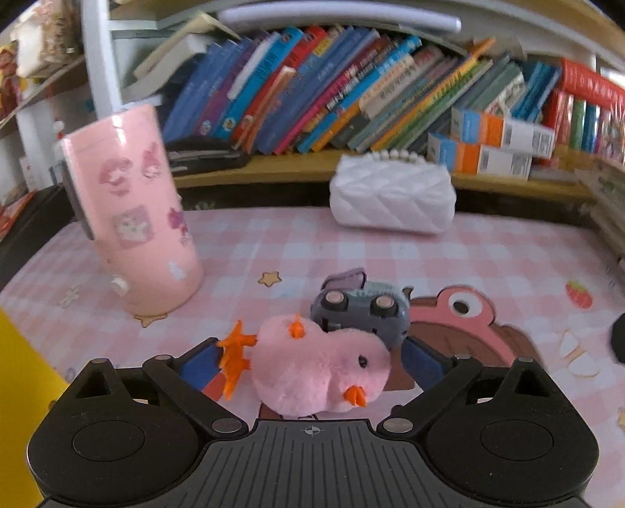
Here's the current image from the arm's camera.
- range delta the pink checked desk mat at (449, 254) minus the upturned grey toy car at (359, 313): 9.7 centimeters
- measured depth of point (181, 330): 21.0 centimeters
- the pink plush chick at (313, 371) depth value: 13.3 centimeters
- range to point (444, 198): 25.1 centimeters
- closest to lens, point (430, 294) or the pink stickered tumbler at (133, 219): the pink stickered tumbler at (133, 219)
